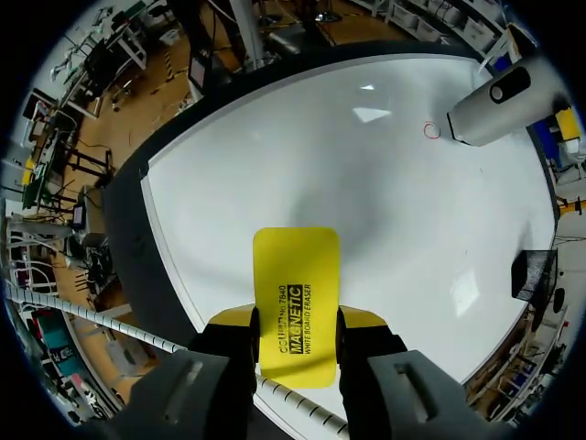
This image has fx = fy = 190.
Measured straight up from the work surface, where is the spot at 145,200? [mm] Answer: It's 0 millimeters up.
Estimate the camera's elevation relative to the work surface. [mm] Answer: The camera is at 191 millimeters.
